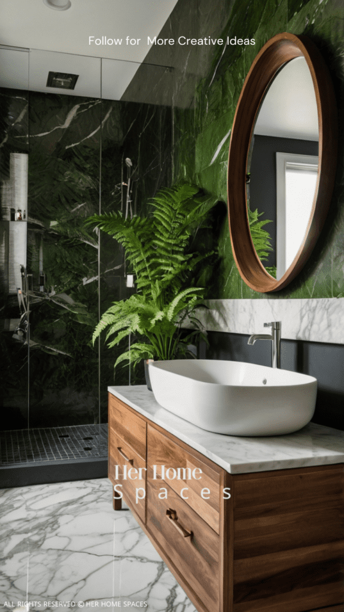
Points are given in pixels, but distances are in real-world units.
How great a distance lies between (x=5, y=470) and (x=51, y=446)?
0.38 meters

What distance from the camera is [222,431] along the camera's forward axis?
1.18 meters

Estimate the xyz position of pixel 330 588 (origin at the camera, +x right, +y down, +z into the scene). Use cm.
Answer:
(34, 61, 104)

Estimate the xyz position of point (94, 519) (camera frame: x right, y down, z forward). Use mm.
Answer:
(-341, 942, 2131)

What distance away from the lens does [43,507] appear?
226cm

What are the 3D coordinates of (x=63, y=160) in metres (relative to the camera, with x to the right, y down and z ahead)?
(-0.69, -0.92, 3.05)

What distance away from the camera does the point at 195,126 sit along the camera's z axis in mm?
2447

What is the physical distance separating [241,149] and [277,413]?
3.78 feet

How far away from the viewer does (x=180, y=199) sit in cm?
217

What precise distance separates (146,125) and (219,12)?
3.01 ft

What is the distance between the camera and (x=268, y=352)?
1.70m

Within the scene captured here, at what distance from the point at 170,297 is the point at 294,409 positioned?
123 cm

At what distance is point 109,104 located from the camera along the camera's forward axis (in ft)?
10.1

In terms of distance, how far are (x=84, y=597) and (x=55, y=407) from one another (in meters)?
1.66

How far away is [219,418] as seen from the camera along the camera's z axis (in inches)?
45.3

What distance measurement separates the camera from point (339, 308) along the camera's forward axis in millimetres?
1306

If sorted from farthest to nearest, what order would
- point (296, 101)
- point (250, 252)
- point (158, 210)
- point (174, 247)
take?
point (158, 210), point (174, 247), point (250, 252), point (296, 101)

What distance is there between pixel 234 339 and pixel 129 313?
0.50 metres

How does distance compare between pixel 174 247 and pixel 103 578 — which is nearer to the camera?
pixel 103 578

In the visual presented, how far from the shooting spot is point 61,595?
1551 millimetres

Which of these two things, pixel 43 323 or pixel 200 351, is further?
pixel 43 323

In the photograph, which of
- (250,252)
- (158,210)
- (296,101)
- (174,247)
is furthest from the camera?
(158,210)

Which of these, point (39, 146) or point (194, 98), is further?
point (39, 146)
